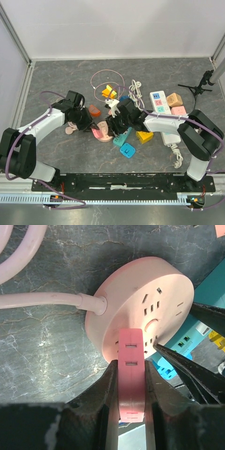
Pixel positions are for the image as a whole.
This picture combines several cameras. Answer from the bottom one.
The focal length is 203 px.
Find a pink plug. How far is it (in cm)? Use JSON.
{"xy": [131, 349], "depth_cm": 13.2}
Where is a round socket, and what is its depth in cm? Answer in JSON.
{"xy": [153, 300], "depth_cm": 15.4}
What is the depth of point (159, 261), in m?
0.154
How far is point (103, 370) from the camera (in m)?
0.242
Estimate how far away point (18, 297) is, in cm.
11.1
